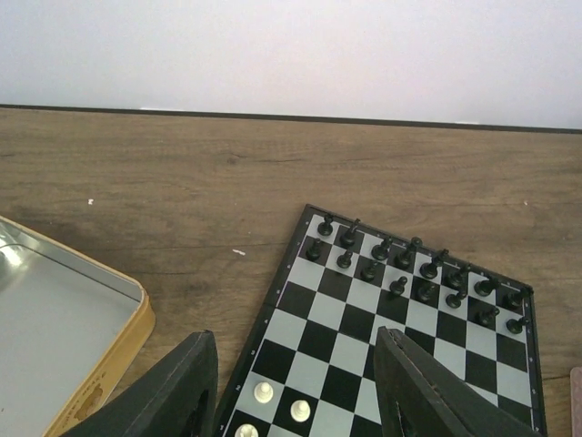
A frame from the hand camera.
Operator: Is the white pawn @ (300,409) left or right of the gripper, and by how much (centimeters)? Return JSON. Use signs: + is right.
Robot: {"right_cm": 0.4}
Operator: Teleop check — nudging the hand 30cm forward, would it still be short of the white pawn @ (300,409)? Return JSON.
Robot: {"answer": false}
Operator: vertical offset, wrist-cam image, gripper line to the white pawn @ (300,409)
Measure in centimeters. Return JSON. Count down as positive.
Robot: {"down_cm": 19.1}
